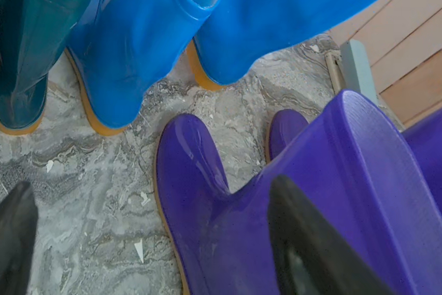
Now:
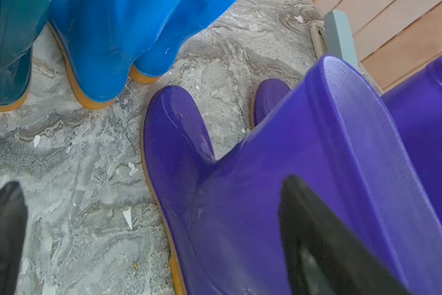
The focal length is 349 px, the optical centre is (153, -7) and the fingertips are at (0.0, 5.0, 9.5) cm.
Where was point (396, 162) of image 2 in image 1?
[420, 204]
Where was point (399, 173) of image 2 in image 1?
[424, 215]
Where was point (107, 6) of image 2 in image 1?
[124, 33]
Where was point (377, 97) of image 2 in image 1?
[398, 134]
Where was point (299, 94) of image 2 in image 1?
[318, 128]
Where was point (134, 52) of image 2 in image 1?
[149, 79]
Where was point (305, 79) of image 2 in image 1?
[324, 112]
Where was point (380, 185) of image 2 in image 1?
[404, 228]
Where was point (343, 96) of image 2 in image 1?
[363, 132]
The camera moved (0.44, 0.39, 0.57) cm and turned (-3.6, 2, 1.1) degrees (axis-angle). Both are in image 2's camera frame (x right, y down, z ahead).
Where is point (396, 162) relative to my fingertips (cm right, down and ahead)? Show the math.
Match in image 1: (420, 204)
Lens distortion: small
Corrected for the turn = (420, 204) rotated by (3.6, -2, -1.1) degrees = (396, 166)
Shift in y = 166 − 162 = 4 px, too small to triangulate
Depth by eye ≈ 21.2 cm
Right of the camera ≈ 14.9 cm
Down from the camera ≈ 9.6 cm
Offset = (right, down, depth) − fingertips = (14.9, 9.6, 21.2) − (0.0, 5.0, 9.5) = (14.9, 4.6, 11.7) cm
If I closed now, would that point be between the fingertips? no
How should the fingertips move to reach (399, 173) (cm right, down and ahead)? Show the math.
Match in image 1: (424, 215)
Lens distortion: small
Corrected for the turn = (424, 215) rotated by (3.6, -2, -1.1) degrees = (400, 176)
Shift in y = 176 − 173 = 3 px, too small to triangulate
Depth by eye ≈ 20.7 cm
Right of the camera ≈ 14.7 cm
Down from the camera ≈ 10.0 cm
Offset = (right, down, depth) − fingertips = (14.7, 10.0, 20.7) − (0.0, 5.0, 9.5) = (14.7, 5.0, 11.2) cm
If I closed now, would that point be between the fingertips? no
